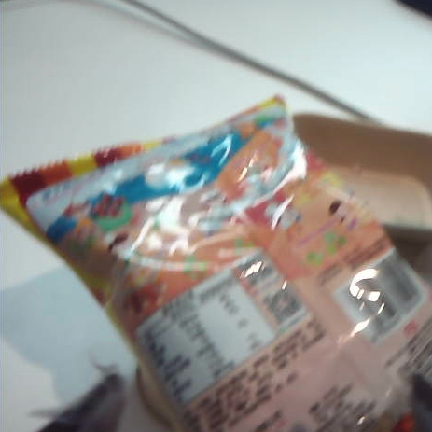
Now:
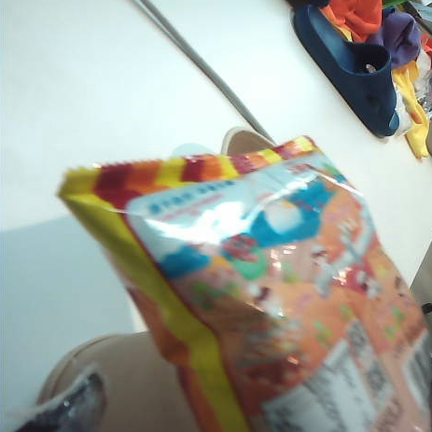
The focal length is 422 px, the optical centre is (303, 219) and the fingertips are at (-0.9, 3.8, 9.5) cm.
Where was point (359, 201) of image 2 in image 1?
[279, 138]
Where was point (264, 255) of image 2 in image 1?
[131, 209]
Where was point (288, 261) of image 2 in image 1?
[163, 210]
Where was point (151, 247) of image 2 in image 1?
[41, 223]
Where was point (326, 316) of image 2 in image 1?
[204, 251]
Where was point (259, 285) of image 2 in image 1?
[117, 234]
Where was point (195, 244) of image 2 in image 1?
[68, 213]
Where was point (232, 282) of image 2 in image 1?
[92, 235]
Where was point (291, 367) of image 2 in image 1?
[147, 298]
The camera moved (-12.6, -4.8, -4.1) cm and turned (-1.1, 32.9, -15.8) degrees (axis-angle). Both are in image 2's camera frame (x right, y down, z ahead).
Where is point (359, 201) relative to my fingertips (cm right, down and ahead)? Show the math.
In image 1: (279, 138)
Lens distortion: small
Corrected for the turn = (279, 138) rotated by (1.1, -32.9, 15.8) degrees = (31, 68)
Disparity in x = 31 − 359 = -328 px
Pixels from centre = 31 − 303 = -272 px
Depth = (focal length × move right − pixels from centre × move ahead) / disparity = (422 × (-12.6) − (-272) × (-4.1)) / (-328) = (-5317.2 − 1115.2) / (-328) = -6432.4 / (-328) = 19.6 cm
Right of the camera = (x − centre x) × depth / focal length = (359 − 303) × 19.6 / 422 = 2.6 cm
Down from the camera = (y − centre y) × depth / focal length = (201 − 219) × 19.6 / 422 = -0.8 cm
Offset = (right, down, depth) − fingertips = (2.6, -0.8, 19.6) − (-0.9, 3.8, 9.5) = (3.5, -4.6, 10.1) cm
Between the fingers? no
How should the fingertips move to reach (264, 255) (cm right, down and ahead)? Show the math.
In image 1: (131, 209)
Lens distortion: small
Corrected for the turn = (131, 209) rotated by (1.1, -32.9, 15.8) degrees = (-277, 70)
Disparity in x = -277 − 264 = -541 px
Pixels from centre = -277 − 303 = -580 px
Depth = (focal length × move right − pixels from centre × move ahead) / disparity = (422 × (-12.6) − (-580) × (-4.1)) / (-541) = (-5317.2 − 2378) / (-541) = -7695.2 / (-541) = 14.2 cm
Right of the camera = (x − centre x) × depth / focal length = (264 − 303) × 14.2 / 422 = -1.3 cm
Down from the camera = (y − centre y) × depth / focal length = (255 − 219) × 14.2 / 422 = 1.2 cm
Offset = (right, down, depth) − fingertips = (-1.3, 1.2, 14.2) − (-0.9, 3.8, 9.5) = (-0.4, -2.6, 4.7) cm
Between the fingers? no
